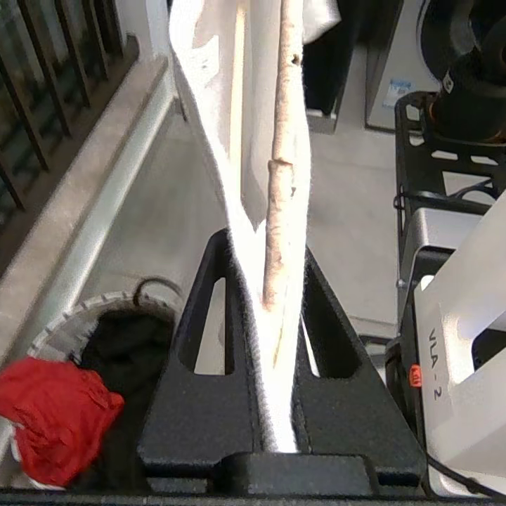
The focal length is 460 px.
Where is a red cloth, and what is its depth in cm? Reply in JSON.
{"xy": [49, 396], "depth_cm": 70.2}
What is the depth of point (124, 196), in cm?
134.0
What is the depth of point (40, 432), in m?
0.680
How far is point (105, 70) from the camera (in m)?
1.278
